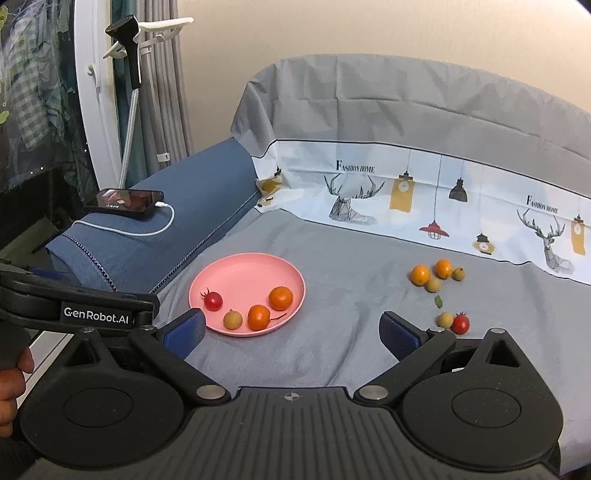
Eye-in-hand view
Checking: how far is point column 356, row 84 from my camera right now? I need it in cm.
65.2 cm.
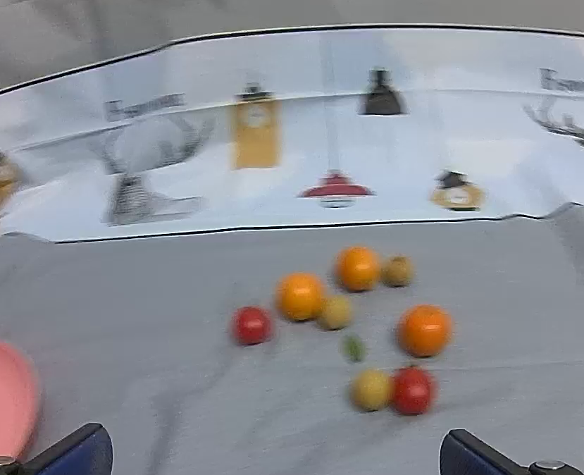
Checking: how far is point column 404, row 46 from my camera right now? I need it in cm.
65.8 cm.
